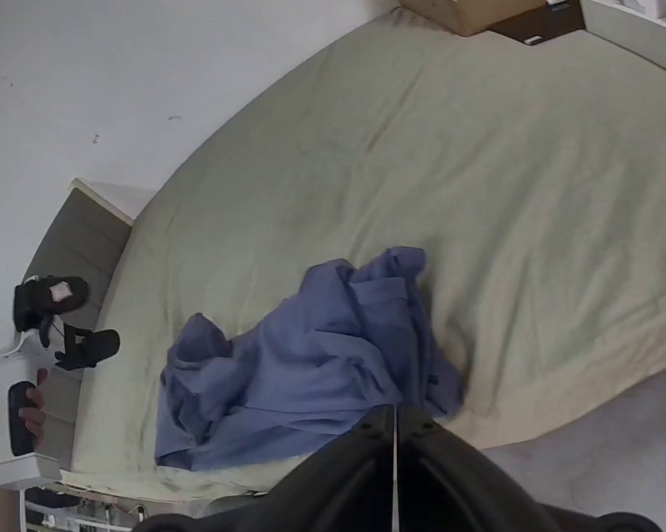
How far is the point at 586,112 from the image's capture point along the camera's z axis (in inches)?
10.17

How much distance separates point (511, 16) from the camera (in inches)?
17.77

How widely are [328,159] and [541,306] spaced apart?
15.28 inches

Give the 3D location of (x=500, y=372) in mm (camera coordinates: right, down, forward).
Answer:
(118, 78, 204)

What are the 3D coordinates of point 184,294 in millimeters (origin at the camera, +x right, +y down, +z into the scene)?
(-283, 51, 583)

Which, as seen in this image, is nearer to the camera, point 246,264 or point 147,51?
point 246,264

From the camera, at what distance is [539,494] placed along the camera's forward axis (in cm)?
42.9

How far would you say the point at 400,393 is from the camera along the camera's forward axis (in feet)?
0.68

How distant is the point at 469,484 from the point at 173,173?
4.995 feet

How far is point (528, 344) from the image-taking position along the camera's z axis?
0.20m

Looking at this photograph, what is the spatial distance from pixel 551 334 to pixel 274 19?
3.980 feet

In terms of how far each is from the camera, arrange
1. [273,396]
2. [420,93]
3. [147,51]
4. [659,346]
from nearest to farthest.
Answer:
1. [659,346]
2. [273,396]
3. [420,93]
4. [147,51]

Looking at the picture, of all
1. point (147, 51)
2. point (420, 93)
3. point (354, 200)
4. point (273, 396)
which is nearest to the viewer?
point (273, 396)

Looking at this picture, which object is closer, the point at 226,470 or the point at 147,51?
the point at 226,470

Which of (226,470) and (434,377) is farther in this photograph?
(226,470)

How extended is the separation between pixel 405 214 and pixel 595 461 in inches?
22.65

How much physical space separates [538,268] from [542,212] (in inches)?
2.24

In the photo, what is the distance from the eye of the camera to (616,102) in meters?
0.24

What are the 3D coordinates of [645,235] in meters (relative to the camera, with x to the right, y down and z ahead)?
(0.240, -0.027, 0.173)

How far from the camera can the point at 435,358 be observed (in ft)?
0.75

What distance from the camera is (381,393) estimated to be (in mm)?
209

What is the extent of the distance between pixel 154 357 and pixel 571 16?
0.99m

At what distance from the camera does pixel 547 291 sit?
0.21 metres
